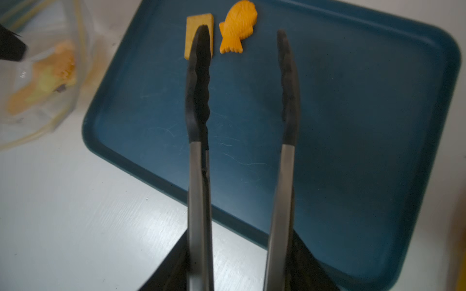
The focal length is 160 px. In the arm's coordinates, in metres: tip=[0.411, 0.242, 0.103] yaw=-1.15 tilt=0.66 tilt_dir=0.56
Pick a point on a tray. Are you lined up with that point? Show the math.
Tray: at (353, 126)
Where the gripper would land if it went straight down: (245, 208)
Offset right in the image: about 0.117 m
Offset up in the image: about 0.082 m
Image right, in the arm's axes = (cos(yaw), sin(yaw)) = (cos(-1.15), sin(-1.15)) = (0.408, -0.913)
Image up, in the arm's axes = (-sin(yaw), cos(yaw)) = (0.913, 0.408)
Move = offset right * image right + offset up * image up = 0.117 * (0.408, -0.913) + 0.082 * (0.913, 0.408) = (0.123, -0.073) m
Goal = tip + move = (0.411, 0.242) + (0.123, -0.073) = (0.534, 0.169) m
Length of the move = sqrt(0.123^2 + (-0.073)^2) = 0.143 m
Lined up (within 0.02 m)? 0.143 >= 0.02, so no
